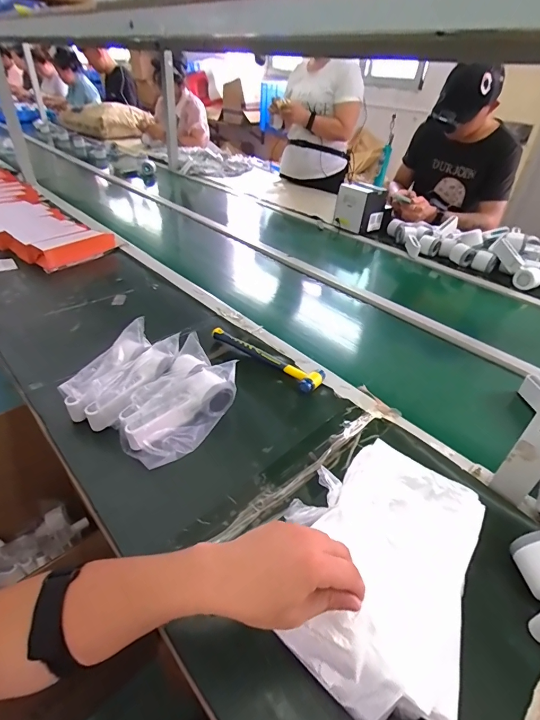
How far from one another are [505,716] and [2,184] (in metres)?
1.945

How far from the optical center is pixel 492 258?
3.628 ft

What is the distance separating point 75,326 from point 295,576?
0.687 m

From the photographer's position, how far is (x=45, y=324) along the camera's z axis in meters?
0.804

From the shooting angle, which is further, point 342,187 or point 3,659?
point 342,187

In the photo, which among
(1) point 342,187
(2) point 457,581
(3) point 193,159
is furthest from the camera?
(3) point 193,159

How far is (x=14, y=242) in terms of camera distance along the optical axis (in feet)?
3.338

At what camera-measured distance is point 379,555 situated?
0.392 m

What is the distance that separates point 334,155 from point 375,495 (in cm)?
181.8

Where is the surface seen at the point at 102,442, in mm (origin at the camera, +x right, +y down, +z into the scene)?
(-248, 122, 558)

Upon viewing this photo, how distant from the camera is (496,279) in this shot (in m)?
1.108

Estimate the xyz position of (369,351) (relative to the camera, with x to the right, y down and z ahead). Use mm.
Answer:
(612, -50, 2305)

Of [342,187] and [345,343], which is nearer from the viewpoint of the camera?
[342,187]

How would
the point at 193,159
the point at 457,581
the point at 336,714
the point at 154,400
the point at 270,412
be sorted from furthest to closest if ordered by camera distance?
the point at 193,159, the point at 270,412, the point at 154,400, the point at 457,581, the point at 336,714

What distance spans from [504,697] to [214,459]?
390mm

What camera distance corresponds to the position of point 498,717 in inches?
13.11

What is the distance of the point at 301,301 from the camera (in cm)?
238.0

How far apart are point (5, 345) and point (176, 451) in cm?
49.2

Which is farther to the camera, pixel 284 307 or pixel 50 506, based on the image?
pixel 284 307

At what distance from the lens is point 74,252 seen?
1.014 meters

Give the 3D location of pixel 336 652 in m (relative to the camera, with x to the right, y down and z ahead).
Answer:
(0.058, 0.256, 0.330)

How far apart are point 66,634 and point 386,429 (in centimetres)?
45.9

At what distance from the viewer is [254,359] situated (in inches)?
27.90
